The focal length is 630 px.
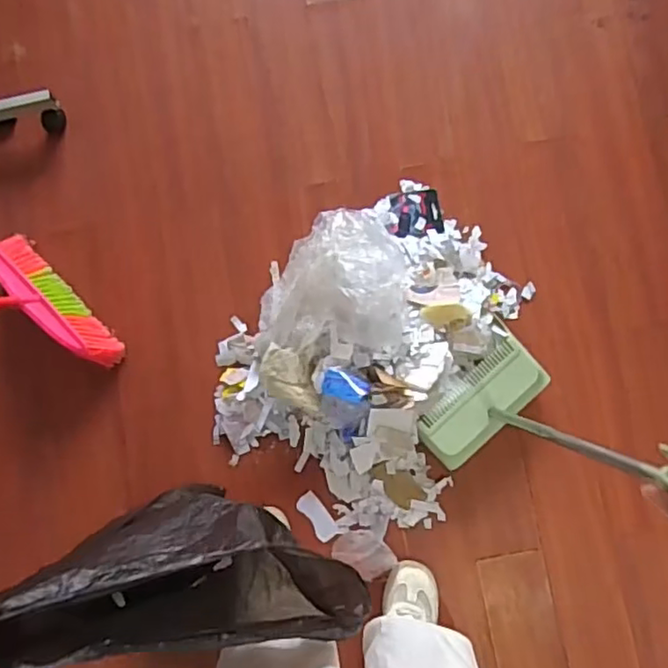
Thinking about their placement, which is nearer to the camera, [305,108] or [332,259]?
[332,259]

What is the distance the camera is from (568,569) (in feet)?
3.808

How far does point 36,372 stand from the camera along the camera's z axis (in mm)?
1239

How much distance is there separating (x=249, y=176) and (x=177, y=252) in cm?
21.1

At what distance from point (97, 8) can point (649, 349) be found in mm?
1329

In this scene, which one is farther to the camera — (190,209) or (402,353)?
(190,209)

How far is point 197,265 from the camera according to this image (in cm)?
126.4

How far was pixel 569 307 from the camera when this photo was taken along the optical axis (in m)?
1.219

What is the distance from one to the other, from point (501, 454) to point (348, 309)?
0.398m

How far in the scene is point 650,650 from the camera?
1128mm

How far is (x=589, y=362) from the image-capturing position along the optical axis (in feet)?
3.948

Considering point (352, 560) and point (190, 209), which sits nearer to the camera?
point (352, 560)

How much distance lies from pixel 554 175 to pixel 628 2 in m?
0.381

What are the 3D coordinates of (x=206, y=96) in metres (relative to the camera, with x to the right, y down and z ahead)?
(-0.263, -0.492, 1.305)

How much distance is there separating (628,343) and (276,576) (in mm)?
781

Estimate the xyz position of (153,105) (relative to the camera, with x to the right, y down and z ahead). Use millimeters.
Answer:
(-376, -477, 1315)

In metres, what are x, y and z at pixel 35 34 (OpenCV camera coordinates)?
(-0.633, -0.635, 1.339)

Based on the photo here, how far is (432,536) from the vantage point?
1187mm

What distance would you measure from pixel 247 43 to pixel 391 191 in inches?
17.01

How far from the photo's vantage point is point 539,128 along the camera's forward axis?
1260 mm

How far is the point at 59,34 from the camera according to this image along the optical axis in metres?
1.339
